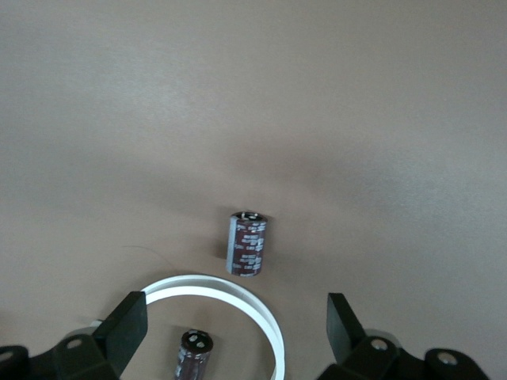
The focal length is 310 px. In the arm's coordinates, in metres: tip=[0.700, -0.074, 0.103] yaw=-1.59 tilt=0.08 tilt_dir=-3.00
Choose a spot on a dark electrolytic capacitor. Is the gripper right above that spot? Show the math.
Dark electrolytic capacitor: pixel (247, 229)
Where the gripper would land: (241, 256)
Error right in the picture: about 0.006 m
Error up in the picture: about 0.022 m
Picture right, in the arm's axes = (cos(yaw), sin(yaw)) = (cos(-1.59), sin(-1.59)) = (-0.019, -1.000)
Picture up, in the arm's axes = (-sin(yaw), cos(yaw)) = (1.000, -0.019)
Move = error right * picture right + error up * picture up = 0.006 * (-0.019, -1.000) + 0.022 * (1.000, -0.019) = (0.022, -0.006) m
Goal = tip + move = (0.700, -0.074) + (0.022, -0.006) = (0.722, -0.080) m
Distance to move = sqrt(0.022^2 + (-0.006)^2) = 0.023 m
Lined up (within 0.02 m)? 0.023 >= 0.02, so no
